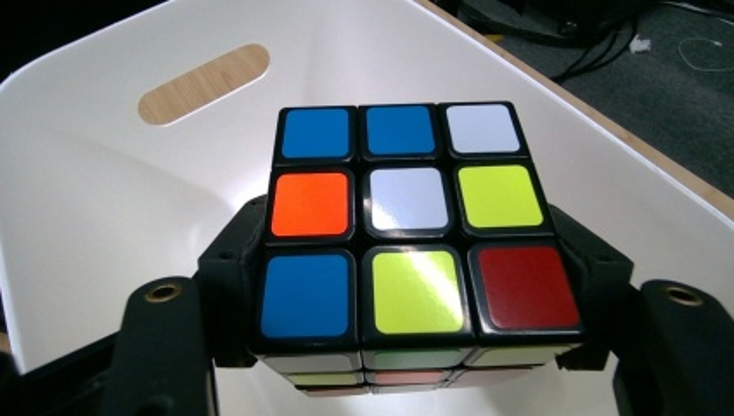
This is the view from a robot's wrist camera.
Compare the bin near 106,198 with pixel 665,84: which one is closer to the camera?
the bin near 106,198

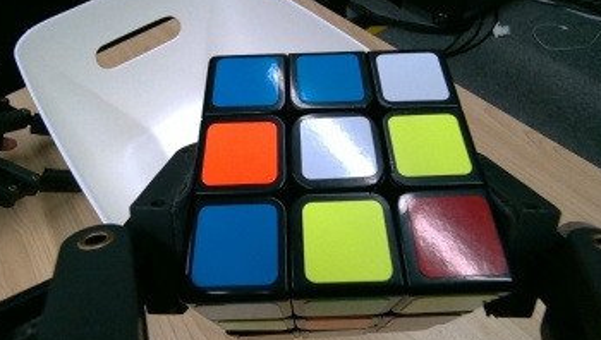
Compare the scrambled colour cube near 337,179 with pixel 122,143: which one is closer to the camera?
the scrambled colour cube near 337,179

